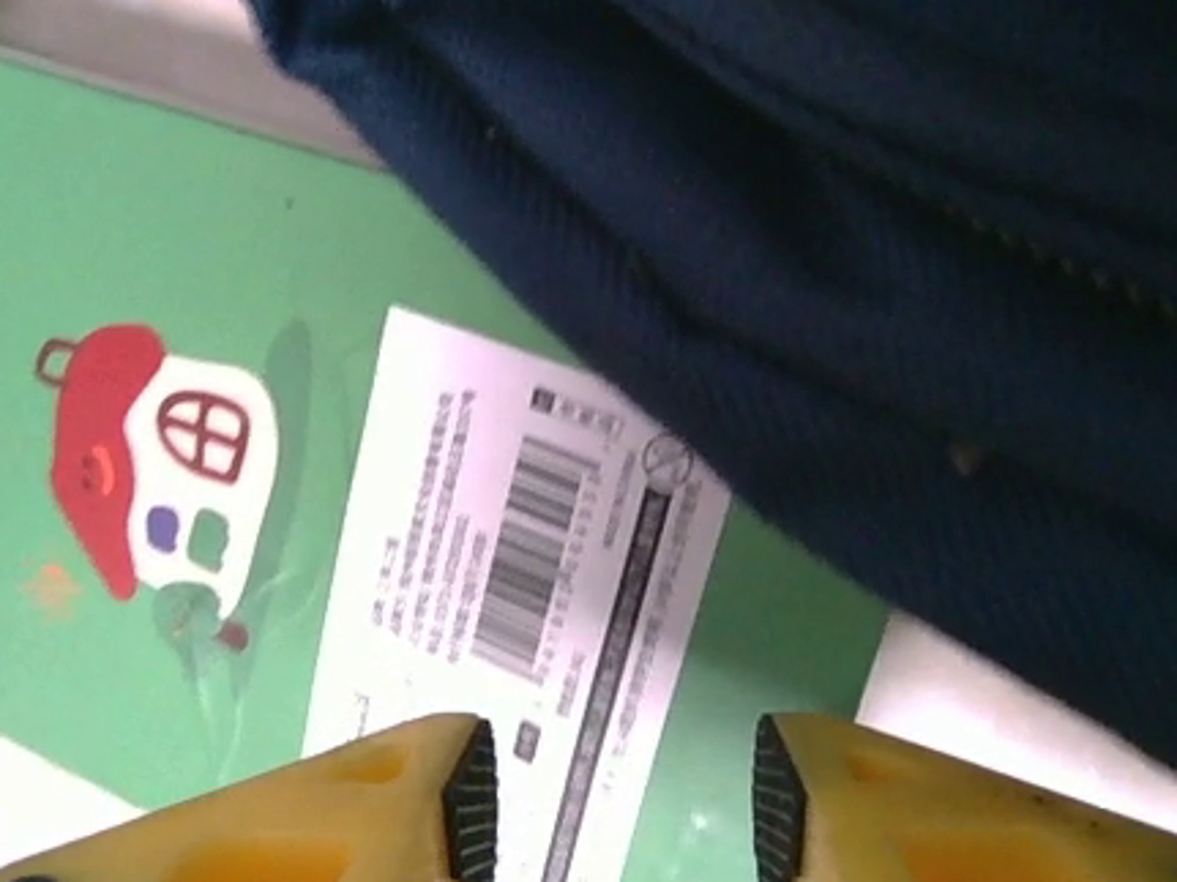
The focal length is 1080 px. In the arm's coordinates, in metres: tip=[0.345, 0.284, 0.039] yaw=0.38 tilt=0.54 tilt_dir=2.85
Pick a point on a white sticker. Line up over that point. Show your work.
White sticker: at (512, 623)
Where the gripper would land: (689, 699)
Error right in the picture ≈ -0.019 m
Error up in the picture ≈ 0.006 m
Picture right, in the arm's axes = (cos(yaw), sin(yaw)) = (cos(0.38), sin(0.38)) = (0.929, 0.371)
Picture up, in the arm's axes = (-sin(yaw), cos(yaw)) = (-0.371, 0.929)
Move = error right × picture right + error up × picture up = -0.019 × (0.929, 0.371) + 0.006 × (-0.371, 0.929) = (-0.020, -0.001) m
Target = tip + move = (0.345, 0.284) + (-0.020, -0.001) = (0.325, 0.283) m
Distance to move = √((-0.020)² + (-0.001)²) = 0.02002 m
Lined up already (within 0.02 m)? 0.02002 ≥ 0.02, so no
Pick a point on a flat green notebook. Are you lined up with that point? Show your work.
Flat green notebook: at (20, 241)
Where the gripper would land: (689, 699)
Error right in the picture ≈ -0.085 m
Error up in the picture ≈ 0.045 m
Picture right, in the arm's axes = (cos(yaw), sin(yaw)) = (cos(0.38), sin(0.38)) = (0.929, 0.371)
Picture up, in the arm's axes = (-sin(yaw), cos(yaw)) = (-0.371, 0.929)
Move = error right × picture right + error up × picture up = -0.085 × (0.929, 0.371) + 0.045 × (-0.371, 0.929) = (-0.096, 0.010) m
Target = tip + move = (0.345, 0.284) + (-0.096, 0.010) = (0.249, 0.294) m
Distance to move = √((-0.096)² + 0.010²) = 0.097 m
Lined up (within 0.02 m)? 0.097 ≥ 0.02, so no
